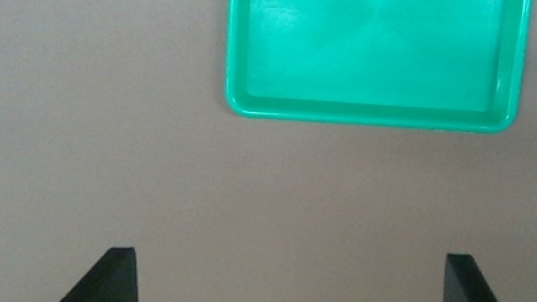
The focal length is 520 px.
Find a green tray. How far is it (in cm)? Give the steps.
Pixel: (381, 10)
Opposite edges: (230, 1), (528, 22)
Apparent size = √((528 − 230)² + (22 − 1)²) = 299 px
Real size ≈ 33.5 cm
Distance from the camera = focal length × real size ÷ apparent size = 520 × 33.5 ÷ 299 = 58.3 cm
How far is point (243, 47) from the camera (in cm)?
60.9
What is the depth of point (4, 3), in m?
0.604
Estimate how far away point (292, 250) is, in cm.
66.2
